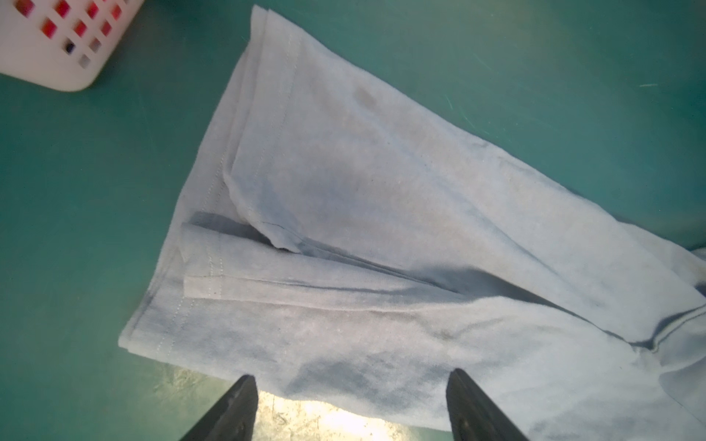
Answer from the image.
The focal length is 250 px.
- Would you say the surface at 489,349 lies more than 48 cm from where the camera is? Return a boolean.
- false
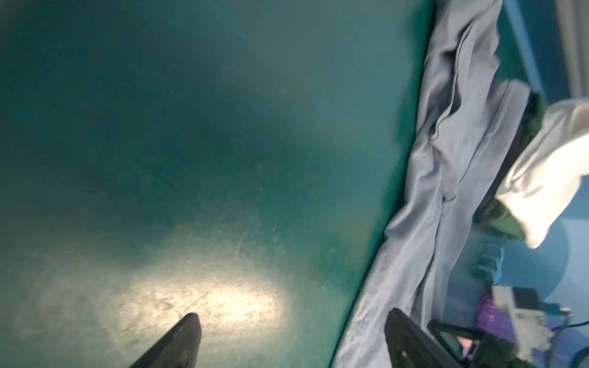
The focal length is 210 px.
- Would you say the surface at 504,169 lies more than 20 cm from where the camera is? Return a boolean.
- true
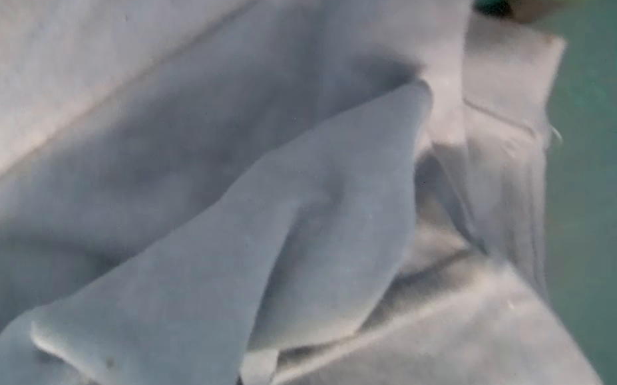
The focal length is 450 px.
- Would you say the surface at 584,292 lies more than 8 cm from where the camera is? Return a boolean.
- true
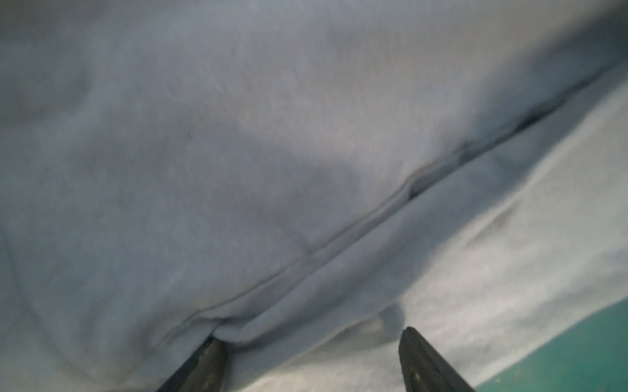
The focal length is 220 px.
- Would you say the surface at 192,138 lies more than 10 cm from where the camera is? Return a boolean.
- false
